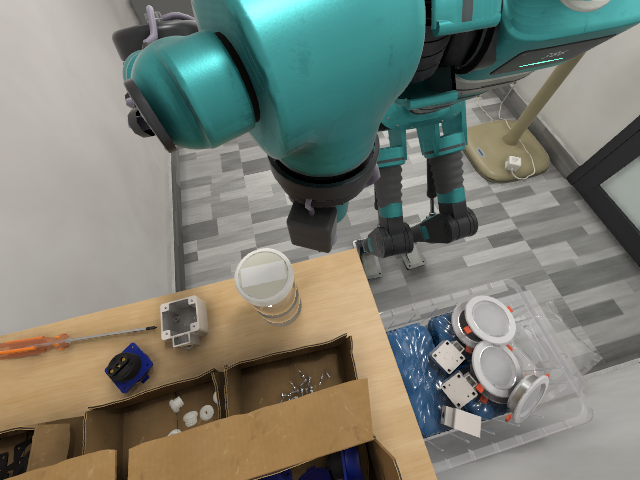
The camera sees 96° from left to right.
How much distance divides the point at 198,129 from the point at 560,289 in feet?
5.172

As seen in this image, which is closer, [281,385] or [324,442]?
[324,442]

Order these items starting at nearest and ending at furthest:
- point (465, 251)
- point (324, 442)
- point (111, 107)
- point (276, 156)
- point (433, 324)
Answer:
point (276, 156)
point (324, 442)
point (433, 324)
point (111, 107)
point (465, 251)

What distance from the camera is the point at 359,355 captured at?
435mm

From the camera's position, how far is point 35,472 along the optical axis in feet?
0.940

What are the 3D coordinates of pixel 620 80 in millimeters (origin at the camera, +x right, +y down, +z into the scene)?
(1228, -652, 1180)

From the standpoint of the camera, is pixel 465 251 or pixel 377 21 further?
pixel 465 251

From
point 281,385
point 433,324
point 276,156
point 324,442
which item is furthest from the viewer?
point 433,324

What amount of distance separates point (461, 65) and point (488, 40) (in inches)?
2.27

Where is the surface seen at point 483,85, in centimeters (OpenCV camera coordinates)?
(28.3, -26.7, 49.9)

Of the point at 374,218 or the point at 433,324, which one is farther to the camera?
the point at 374,218

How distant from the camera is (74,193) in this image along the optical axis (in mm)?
739

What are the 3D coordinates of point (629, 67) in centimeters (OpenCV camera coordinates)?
(122.4, -68.2, 114.2)

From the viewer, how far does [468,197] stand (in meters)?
1.455

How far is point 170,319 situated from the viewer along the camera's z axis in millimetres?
452

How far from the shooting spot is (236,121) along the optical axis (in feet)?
0.354

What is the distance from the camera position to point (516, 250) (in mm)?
1320

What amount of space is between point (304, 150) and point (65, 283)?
0.768 m

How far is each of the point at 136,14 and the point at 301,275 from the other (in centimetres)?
186.0

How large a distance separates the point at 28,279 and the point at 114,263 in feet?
0.909

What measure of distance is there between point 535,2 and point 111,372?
0.704 metres

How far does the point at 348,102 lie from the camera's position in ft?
0.366

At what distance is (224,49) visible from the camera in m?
0.098
